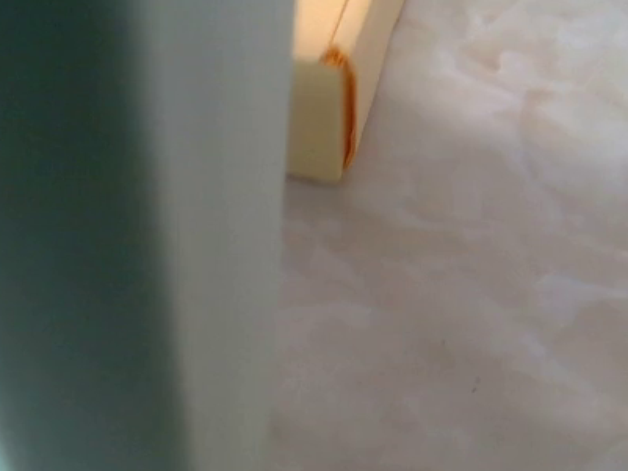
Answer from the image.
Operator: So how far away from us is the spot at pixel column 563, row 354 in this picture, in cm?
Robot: 14.4 cm
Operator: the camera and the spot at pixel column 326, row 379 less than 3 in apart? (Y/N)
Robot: N
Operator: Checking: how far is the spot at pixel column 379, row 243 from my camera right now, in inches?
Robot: 6.4 in
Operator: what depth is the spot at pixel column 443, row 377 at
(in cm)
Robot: 14.2 cm
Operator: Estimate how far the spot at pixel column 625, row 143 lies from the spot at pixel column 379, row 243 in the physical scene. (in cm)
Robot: 7.7 cm
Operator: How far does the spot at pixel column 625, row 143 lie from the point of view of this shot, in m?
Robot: 0.177 m
